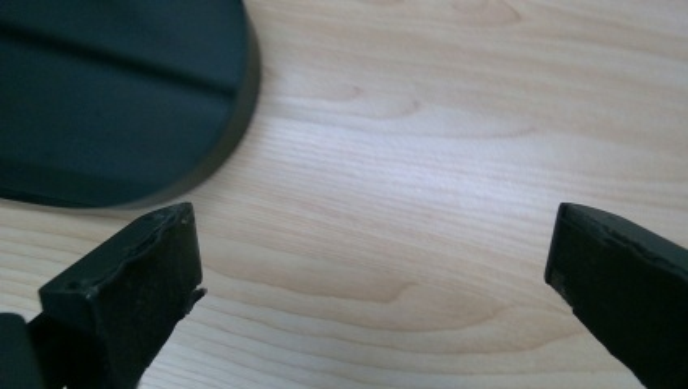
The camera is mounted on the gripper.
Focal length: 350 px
range to the spot at (255,154) (centimetres)	19.1
measured depth of the spot at (292,185) (centimetres)	19.0
depth at the spot at (473,248) (centimetres)	18.7
the spot at (643,101) distance from viewpoint (centimetres)	19.3
